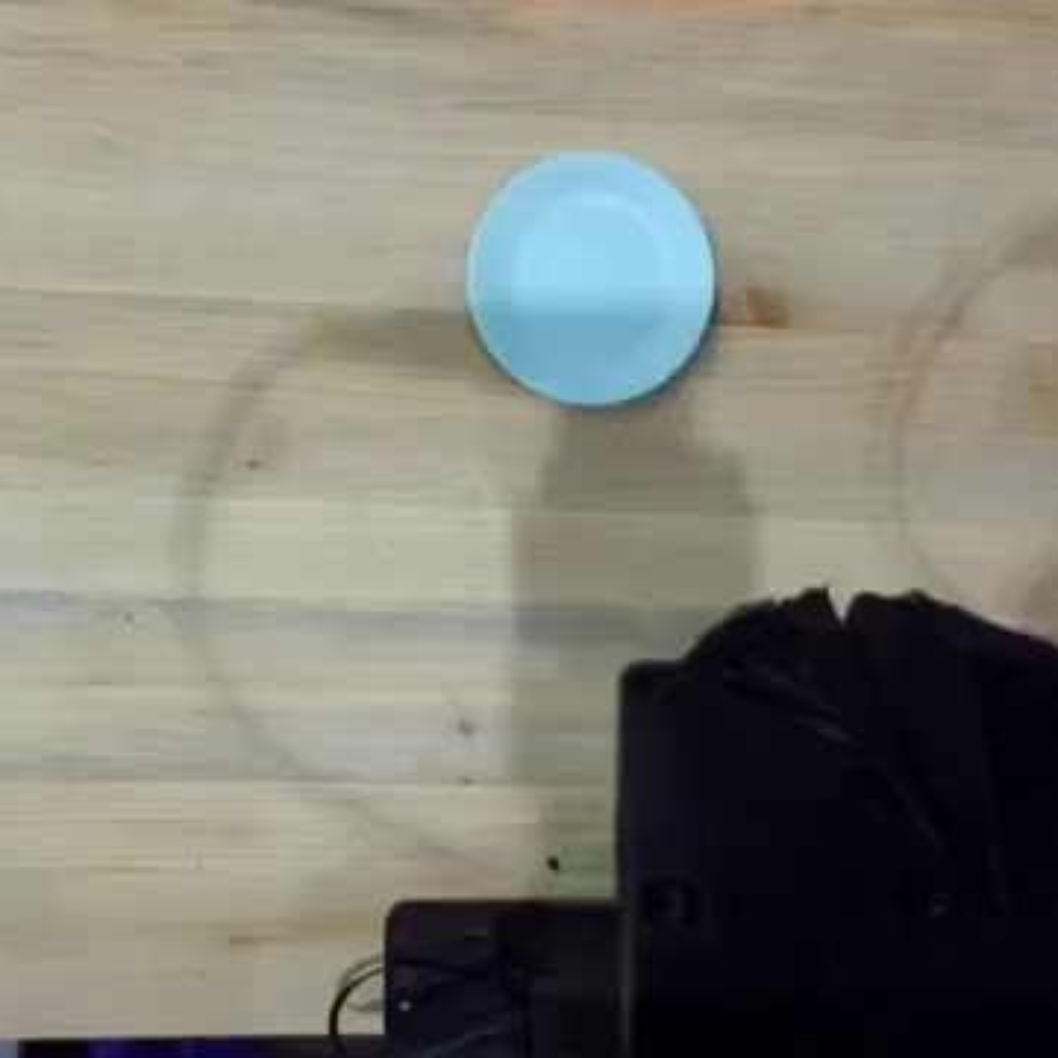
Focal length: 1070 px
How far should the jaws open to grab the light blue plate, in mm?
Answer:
It's about 113 mm across.
